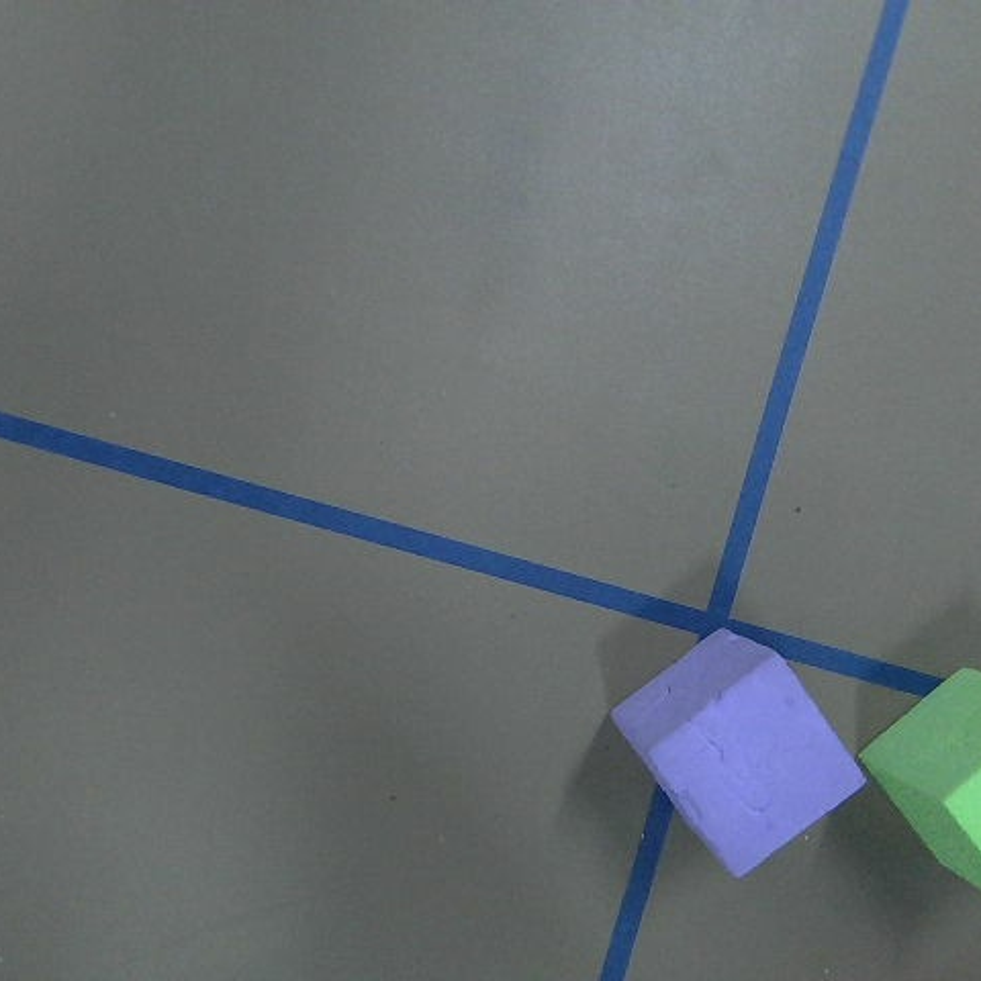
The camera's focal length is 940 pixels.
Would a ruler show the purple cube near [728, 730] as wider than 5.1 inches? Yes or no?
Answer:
No
